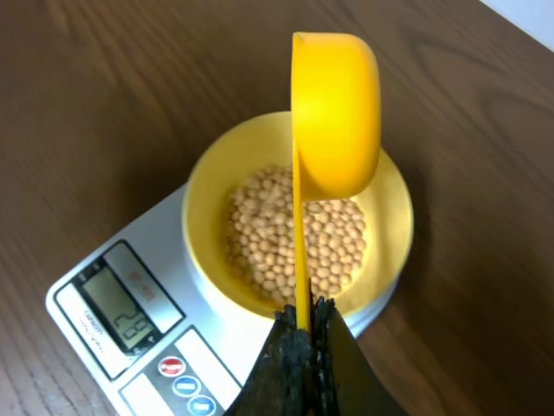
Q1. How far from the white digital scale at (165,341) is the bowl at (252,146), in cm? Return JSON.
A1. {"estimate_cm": 12.7}

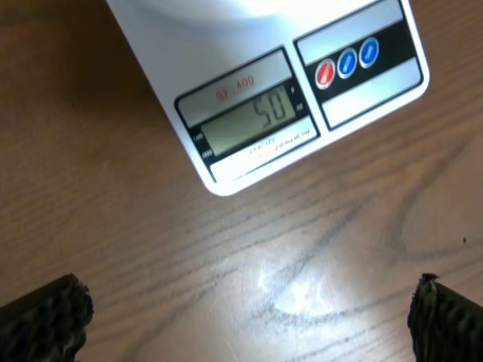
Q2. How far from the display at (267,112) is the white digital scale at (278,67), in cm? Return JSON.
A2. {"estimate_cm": 2.5}

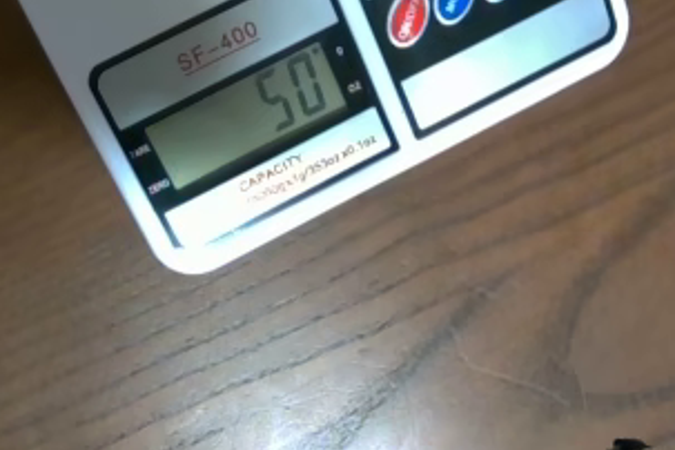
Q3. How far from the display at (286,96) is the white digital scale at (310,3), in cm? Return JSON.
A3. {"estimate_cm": 2.5}

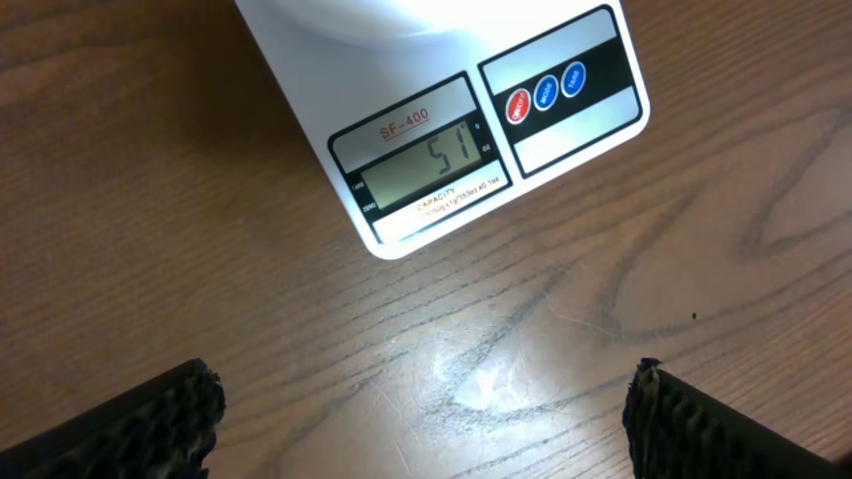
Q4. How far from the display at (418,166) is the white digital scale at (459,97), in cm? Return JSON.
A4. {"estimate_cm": 3.5}

